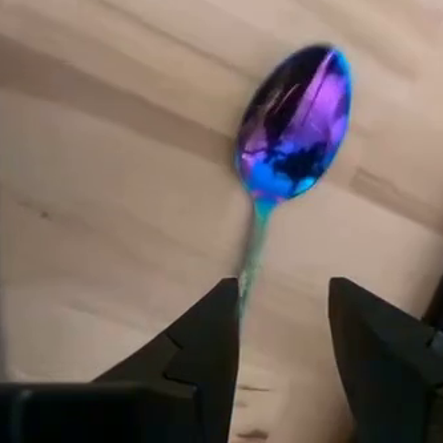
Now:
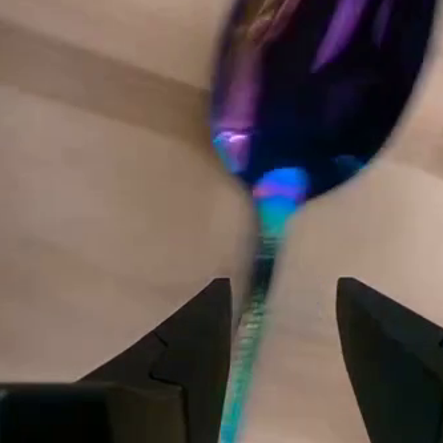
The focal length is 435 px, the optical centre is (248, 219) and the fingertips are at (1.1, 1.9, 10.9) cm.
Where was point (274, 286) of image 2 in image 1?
[261, 252]
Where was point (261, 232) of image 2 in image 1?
[255, 218]
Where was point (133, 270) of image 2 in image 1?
[179, 237]
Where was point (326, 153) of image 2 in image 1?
[297, 176]
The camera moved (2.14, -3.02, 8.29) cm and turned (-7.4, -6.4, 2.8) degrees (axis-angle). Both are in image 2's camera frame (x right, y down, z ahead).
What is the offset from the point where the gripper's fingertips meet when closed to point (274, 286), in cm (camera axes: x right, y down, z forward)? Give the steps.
Same point in image 1: (261, 252)
Lens distortion: small
Corrected for the turn = (261, 252) rotated by (7.4, 6.4, -2.8) degrees = (310, 194)
Disparity in y = 194 - 286 = -92 px
Pixels from centre = 194 - 219 = -25 px
Depth = (focal length * move down - pixels from centre * move ahead) / disparity = (435 * (-3.02) - (-25) * 8.29) / (-92) = (-1313.7 - (-207.25)) / (-92) = -1106.45 / (-92) = 12.0 cm
Right of the camera = (x - centre x) * depth / focal length = (274 - 248) * 12.0 / 435 = 0.7 cm
Down from the camera = (y - centre y) * depth / focal length = (286 - 219) * 12.0 / 435 = 1.8 cm
Offset = (right, down, depth) - fingertips = (0.7, 1.8, 12.0) - (1.1, 1.9, 10.9) = (-0.4, -0.1, 1.1) cm
Is that point where the fingertips would close? maybe
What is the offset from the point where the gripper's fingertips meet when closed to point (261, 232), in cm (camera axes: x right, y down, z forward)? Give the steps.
Same point in image 1: (255, 218)
Lens distortion: small
Corrected for the turn = (255, 218) rotated by (7.4, 6.4, -2.8) degrees = (303, 160)
Disparity in y = 160 - 232 = -72 px
Pixels from centre = 160 - 219 = -59 px
Depth = (focal length * move down - pixels from centre * move ahead) / disparity = (435 * (-3.02) - (-59) * 8.29) / (-72) = (-1313.7 - (-489.11)) / (-72) = -824.59 / (-72) = 11.5 cm
Right of the camera = (x - centre x) * depth / focal length = (261 - 248) * 11.5 / 435 = 0.3 cm
Down from the camera = (y - centre y) * depth / focal length = (232 - 219) * 11.5 / 435 = 0.3 cm
Offset = (right, down, depth) - fingertips = (0.3, 0.3, 11.5) - (1.1, 1.9, 10.9) = (-0.8, -1.6, 0.6) cm
Is that point where the fingertips would close? maybe
